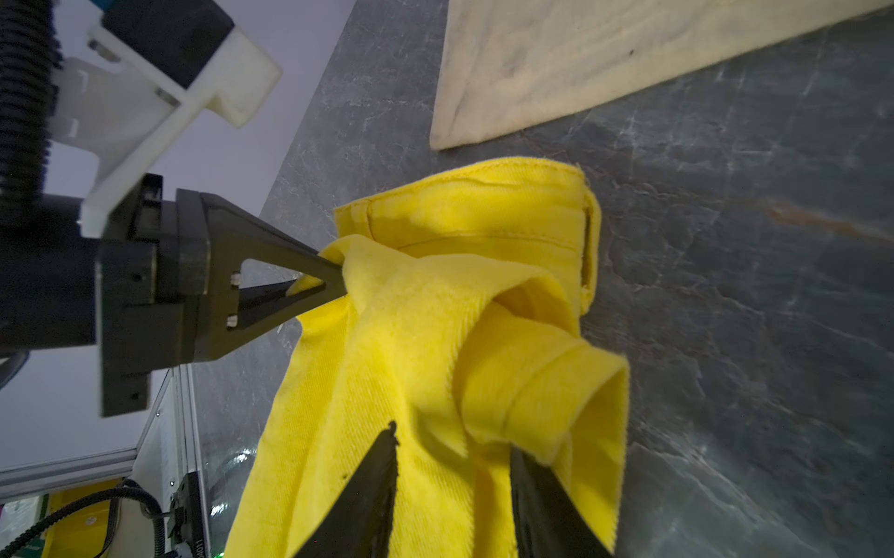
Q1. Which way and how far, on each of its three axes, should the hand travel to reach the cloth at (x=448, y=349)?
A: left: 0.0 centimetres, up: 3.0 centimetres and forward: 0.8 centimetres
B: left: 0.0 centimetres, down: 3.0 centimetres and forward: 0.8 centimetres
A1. A

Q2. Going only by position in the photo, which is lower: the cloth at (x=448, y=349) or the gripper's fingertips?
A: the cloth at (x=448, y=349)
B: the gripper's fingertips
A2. B

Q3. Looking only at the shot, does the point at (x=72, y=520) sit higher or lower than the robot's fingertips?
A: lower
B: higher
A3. A

